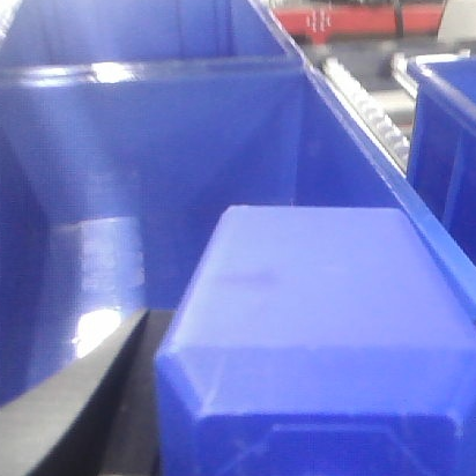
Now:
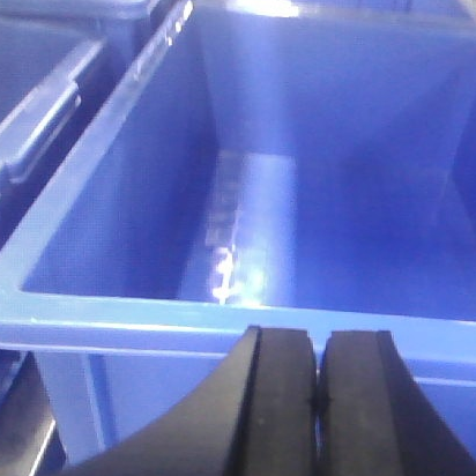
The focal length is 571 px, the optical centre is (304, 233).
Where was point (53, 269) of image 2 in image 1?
out of view
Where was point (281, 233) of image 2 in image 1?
[130, 309]
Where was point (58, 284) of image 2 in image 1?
out of view
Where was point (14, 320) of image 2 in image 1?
out of view
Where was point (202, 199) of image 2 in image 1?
[39, 289]
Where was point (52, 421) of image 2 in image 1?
out of view
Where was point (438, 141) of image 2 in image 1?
[276, 174]
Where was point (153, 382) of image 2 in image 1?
out of view
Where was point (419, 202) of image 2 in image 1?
hidden
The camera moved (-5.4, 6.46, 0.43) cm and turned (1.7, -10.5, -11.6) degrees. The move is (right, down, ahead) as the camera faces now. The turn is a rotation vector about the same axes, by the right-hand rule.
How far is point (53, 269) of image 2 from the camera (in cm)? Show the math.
Same point in image 1: out of view, so can't triangulate
Depth by eye ≈ 27.2 cm
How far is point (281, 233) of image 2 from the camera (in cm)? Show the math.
Same point in image 1: (130, 309)
Lens distortion: small
Corrected for the turn = (130, 309) rotated by (-1.7, 10.5, 11.6) degrees = (226, 298)
Parallax in y = 298 − 233 = 65 px
Pixels from centre = 298 − 233 = 65 px
Depth = (focal length × move down − pixels from centre × move ahead) / parallax = (571 × 6.46 − 65 × 0.43) / 65 = (3688.66 − 27.95) / 65 = 3660.71 / 65 = 56.3 cm
